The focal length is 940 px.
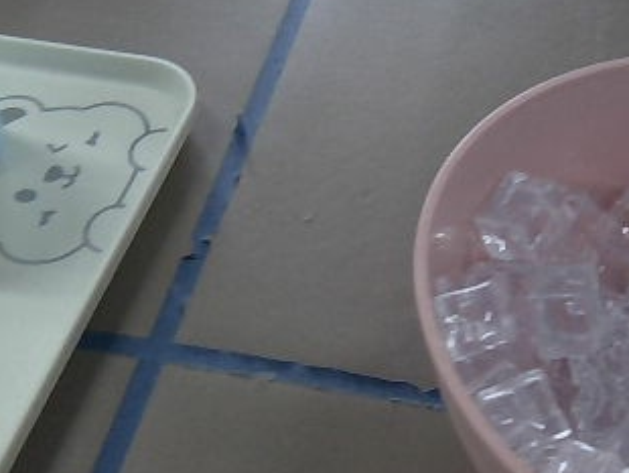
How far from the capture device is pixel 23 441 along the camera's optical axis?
33.8cm

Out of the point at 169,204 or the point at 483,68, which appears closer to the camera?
the point at 169,204

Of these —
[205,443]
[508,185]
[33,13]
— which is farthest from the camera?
[33,13]

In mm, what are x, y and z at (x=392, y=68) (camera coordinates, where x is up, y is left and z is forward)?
(83, -39, 477)

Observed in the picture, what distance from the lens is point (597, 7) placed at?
50.6 centimetres

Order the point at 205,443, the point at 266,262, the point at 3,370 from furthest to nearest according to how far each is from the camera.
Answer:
the point at 266,262 > the point at 3,370 > the point at 205,443

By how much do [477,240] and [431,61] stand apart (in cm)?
20.6

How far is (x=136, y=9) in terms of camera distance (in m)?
0.519

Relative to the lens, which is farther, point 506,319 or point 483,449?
point 506,319

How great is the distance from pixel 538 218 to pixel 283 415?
0.378 feet

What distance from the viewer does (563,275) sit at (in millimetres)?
300

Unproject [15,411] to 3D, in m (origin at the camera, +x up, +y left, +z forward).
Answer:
(-0.063, 0.108, 0.344)

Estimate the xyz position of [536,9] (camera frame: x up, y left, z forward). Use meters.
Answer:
(0.120, -0.118, 0.506)

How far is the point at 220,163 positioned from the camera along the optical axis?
0.434 meters

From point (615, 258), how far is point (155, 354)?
0.569 ft

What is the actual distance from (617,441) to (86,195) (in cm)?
25.6

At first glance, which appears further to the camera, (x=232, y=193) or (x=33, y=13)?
(x=33, y=13)

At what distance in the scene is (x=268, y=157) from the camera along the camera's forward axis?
43.5 cm

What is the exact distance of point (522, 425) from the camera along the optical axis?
0.246 m

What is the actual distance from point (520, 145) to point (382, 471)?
12.0 cm

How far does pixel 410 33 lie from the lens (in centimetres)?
49.6

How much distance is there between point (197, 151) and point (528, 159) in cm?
18.1

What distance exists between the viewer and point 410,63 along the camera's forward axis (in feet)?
1.567
